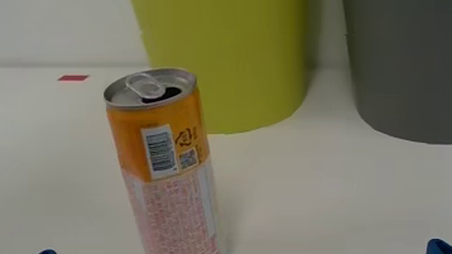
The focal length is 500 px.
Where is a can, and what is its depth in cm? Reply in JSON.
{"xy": [169, 178], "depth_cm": 26.8}
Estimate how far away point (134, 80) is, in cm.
28.5
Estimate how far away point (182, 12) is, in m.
0.439
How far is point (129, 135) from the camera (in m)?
0.257
